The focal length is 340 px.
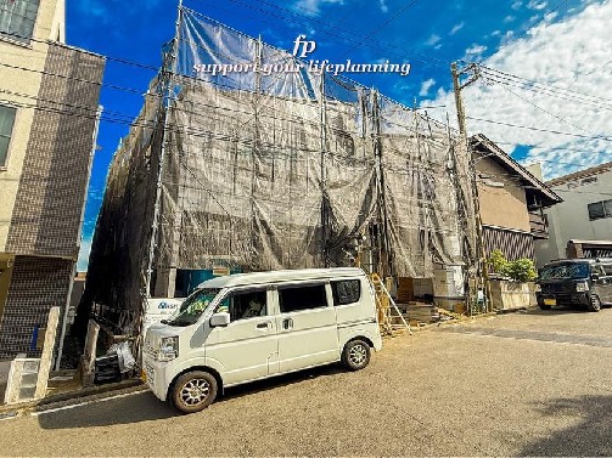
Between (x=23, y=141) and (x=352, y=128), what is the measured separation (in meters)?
9.29

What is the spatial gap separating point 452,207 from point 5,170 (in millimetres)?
14151

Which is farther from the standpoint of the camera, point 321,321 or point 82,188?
point 82,188

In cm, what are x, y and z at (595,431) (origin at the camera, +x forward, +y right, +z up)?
(390, 331, -232)

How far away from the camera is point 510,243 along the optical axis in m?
18.7

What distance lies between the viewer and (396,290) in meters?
15.8

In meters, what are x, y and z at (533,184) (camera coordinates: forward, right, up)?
(21.31, 14.27, 2.84)

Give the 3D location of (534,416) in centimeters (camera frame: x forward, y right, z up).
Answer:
(436, 293, -240)

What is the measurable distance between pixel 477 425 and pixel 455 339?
5.51 metres

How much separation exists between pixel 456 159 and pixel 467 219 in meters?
2.58

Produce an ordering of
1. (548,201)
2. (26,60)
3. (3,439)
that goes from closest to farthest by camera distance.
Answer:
(3,439) < (26,60) < (548,201)

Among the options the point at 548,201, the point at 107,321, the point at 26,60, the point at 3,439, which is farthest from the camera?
the point at 548,201

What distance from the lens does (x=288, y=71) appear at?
428 inches

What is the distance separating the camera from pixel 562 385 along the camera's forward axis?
5.36m

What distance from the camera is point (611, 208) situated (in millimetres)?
25579

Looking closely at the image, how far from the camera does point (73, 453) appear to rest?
407 cm

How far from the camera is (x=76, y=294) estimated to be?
21.3 m

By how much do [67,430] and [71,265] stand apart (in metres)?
4.21

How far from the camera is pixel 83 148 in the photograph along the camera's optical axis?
801 centimetres

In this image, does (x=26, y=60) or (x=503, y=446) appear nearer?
(x=503, y=446)

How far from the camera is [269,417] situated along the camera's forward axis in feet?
15.9

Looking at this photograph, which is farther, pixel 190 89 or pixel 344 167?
pixel 344 167

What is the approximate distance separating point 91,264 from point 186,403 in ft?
48.2
